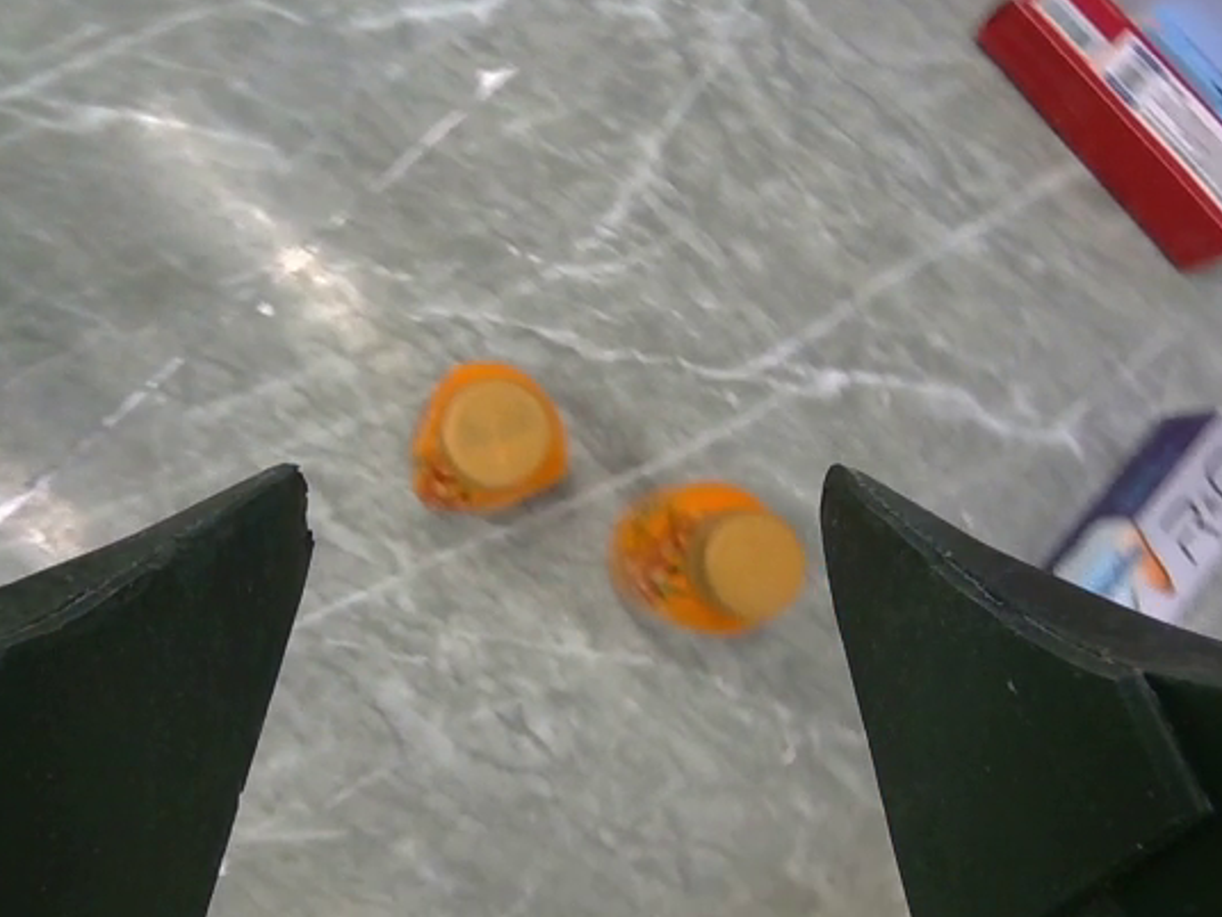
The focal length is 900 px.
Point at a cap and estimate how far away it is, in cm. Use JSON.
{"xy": [498, 427], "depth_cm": 31.4}
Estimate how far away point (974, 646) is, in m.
0.089
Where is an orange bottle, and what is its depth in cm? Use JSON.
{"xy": [705, 555], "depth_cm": 32.3}
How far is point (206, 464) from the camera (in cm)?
40.5
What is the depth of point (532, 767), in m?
0.411
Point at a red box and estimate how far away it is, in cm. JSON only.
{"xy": [1090, 74], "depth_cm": 47.6}
